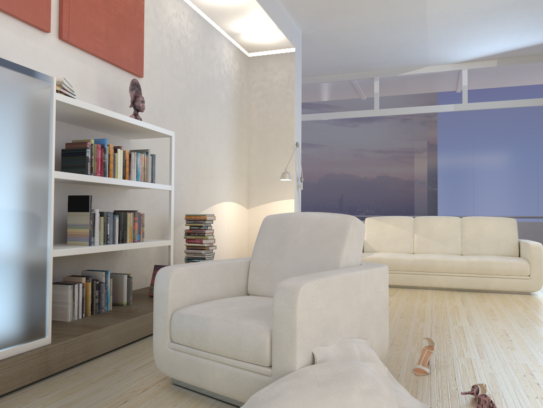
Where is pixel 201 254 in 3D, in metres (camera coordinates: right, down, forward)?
(-0.69, 0.50, 4.65)

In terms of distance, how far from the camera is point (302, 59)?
8.22 meters

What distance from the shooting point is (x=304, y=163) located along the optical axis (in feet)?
45.0

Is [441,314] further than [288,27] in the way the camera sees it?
No

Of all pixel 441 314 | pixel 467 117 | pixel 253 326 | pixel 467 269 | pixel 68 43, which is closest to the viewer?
pixel 253 326

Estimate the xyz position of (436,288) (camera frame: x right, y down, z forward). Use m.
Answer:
(1.91, 0.98, 5.46)

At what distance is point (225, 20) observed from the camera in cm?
577

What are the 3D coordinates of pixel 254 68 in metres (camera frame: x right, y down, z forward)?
(-0.24, -1.98, 6.87)

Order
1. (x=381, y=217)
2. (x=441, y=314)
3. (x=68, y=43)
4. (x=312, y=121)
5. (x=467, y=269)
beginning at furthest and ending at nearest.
(x=312, y=121) > (x=381, y=217) > (x=467, y=269) > (x=441, y=314) > (x=68, y=43)

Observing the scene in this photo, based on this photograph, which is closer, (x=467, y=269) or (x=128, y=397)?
(x=128, y=397)

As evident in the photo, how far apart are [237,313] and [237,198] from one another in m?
4.39

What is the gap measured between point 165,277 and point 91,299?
1.12 m

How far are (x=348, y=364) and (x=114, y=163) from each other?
231cm

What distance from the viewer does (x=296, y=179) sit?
6701mm

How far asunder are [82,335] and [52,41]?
6.86 feet

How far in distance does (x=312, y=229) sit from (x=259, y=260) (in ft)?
1.24

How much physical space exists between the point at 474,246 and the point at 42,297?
5.02 m

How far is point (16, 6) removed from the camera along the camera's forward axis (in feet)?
9.91

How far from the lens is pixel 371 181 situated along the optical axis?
571 inches

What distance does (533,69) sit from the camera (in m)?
8.39

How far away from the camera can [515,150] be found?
8.06 m

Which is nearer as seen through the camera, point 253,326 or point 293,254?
point 253,326

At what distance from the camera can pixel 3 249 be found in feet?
7.17
